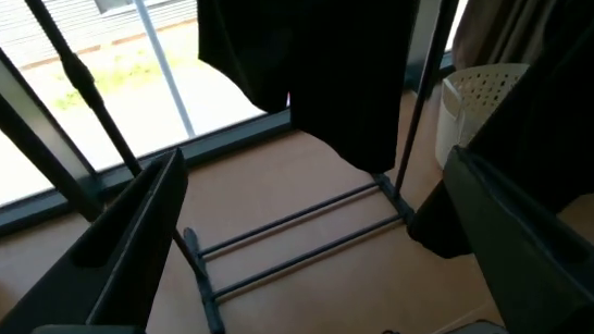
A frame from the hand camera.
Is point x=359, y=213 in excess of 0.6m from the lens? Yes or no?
Yes.

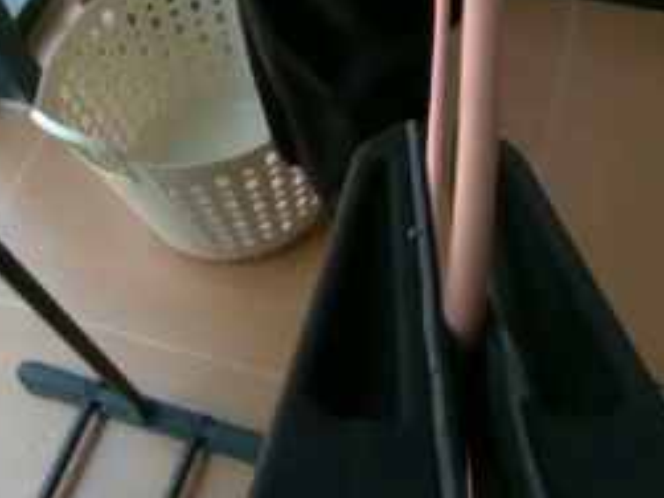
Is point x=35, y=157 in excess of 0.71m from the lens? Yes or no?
Yes.

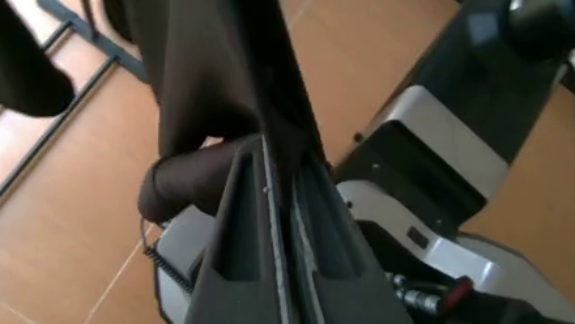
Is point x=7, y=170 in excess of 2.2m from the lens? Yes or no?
No.

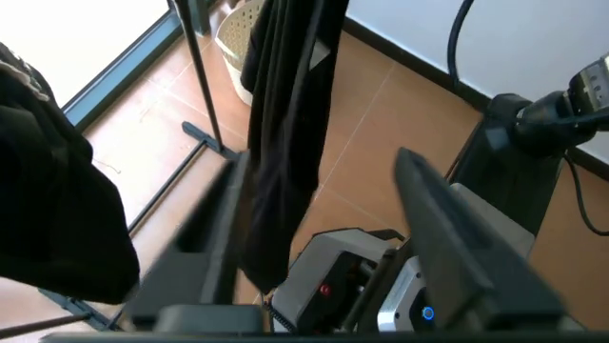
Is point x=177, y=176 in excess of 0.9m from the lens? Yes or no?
Yes.

